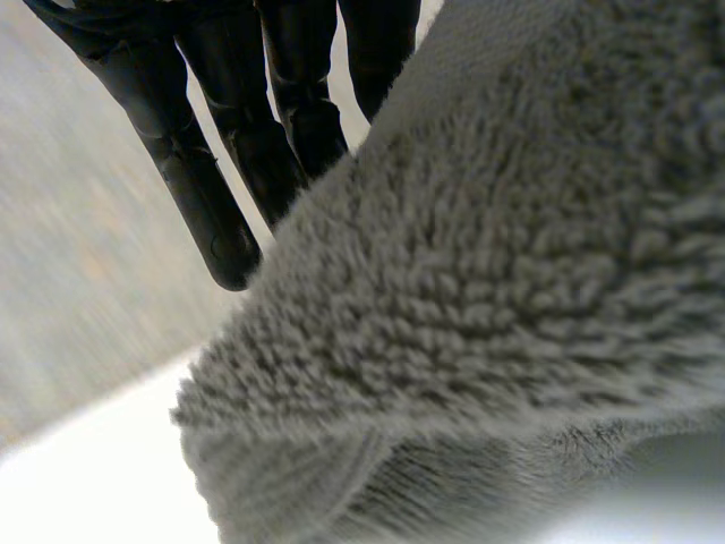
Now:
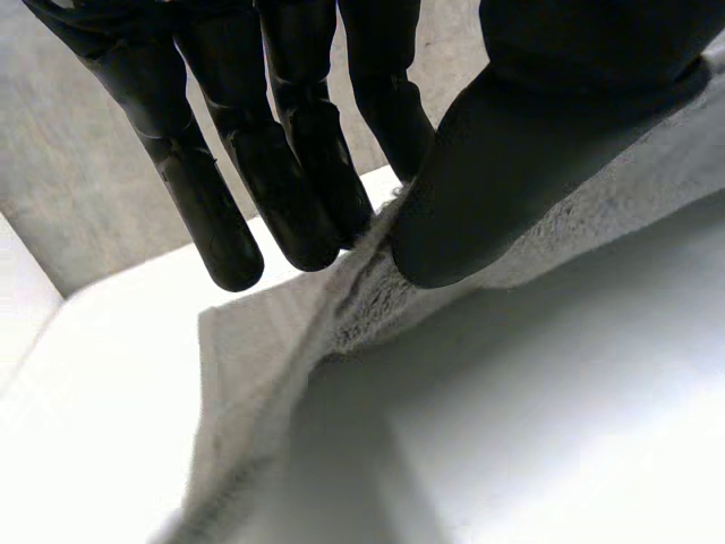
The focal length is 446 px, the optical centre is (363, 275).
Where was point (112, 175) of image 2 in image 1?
[8, 311]
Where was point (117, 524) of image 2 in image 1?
out of view
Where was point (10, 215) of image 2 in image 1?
out of view
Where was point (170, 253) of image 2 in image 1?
[96, 406]
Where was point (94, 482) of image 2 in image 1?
out of view
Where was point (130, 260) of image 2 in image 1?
[39, 423]
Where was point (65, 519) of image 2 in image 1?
out of view
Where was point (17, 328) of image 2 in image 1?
out of view
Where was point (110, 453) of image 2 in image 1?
out of view
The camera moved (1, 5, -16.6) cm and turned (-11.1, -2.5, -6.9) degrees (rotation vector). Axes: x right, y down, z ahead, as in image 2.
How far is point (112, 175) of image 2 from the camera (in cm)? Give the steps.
Same point in image 1: (8, 311)
Lens distortion: small
Without the rotation = (8, 311) rotated by (11.1, 2.5, 6.9) degrees = (38, 184)
Disparity in x = 38 − 112 = -74 px
Pixels from centre = 38 − 363 = -325 px
Depth = (focal length × move right − pixels from centre × move ahead) / disparity = (446 × 1 − (-325) × (-16.6)) / (-74) = (446 − 5395) / (-74) = -4949 / (-74) = 66.9 cm
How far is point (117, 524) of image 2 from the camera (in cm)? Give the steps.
Same point in image 1: out of view, so can't triangulate
Depth by eye ≈ 29.4 cm
